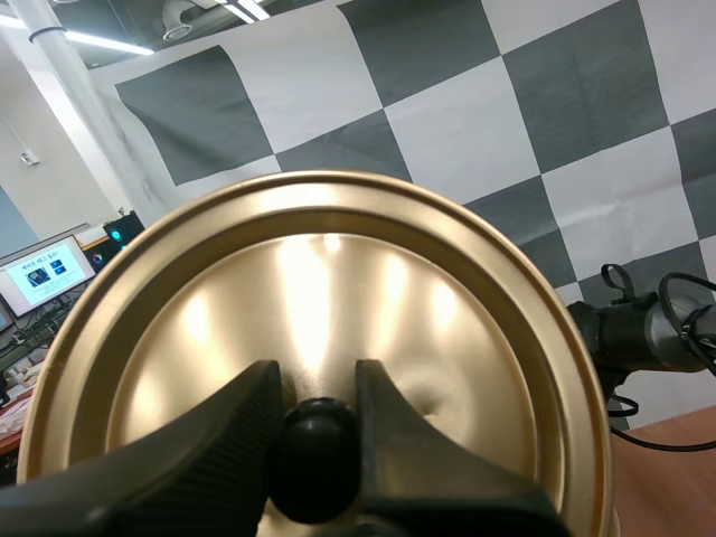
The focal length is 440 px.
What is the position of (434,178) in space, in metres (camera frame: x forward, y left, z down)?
(0.583, -0.092, -0.119)

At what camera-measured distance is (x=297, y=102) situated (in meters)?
0.573

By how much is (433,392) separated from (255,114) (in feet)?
1.735

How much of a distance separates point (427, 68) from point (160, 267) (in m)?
0.501

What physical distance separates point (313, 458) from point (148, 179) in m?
0.589

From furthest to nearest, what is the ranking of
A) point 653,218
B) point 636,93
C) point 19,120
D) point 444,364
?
point 19,120, point 653,218, point 636,93, point 444,364

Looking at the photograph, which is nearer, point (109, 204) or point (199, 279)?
point (199, 279)

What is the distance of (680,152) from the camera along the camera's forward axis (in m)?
0.532

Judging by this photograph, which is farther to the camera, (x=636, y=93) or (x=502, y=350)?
(x=636, y=93)

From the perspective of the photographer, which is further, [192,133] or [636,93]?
[192,133]

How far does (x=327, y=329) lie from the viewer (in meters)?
0.144

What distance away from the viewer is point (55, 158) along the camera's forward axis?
368.5 centimetres

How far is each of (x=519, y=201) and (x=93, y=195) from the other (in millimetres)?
4136

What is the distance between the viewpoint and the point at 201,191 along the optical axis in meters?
0.608

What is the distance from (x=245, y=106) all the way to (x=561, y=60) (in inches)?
15.85

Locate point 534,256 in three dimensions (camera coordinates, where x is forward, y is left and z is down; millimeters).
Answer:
(594, -230, -15)

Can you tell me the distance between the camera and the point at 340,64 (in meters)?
0.557

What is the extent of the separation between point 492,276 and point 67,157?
4.477 metres

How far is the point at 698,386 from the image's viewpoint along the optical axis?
606 millimetres

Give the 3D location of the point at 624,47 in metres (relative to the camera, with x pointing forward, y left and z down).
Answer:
(0.510, -0.306, -0.261)

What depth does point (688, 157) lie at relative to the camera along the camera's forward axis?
1.746 feet

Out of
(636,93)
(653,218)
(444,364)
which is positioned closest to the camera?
(444,364)

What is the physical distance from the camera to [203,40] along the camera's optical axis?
55.3 centimetres
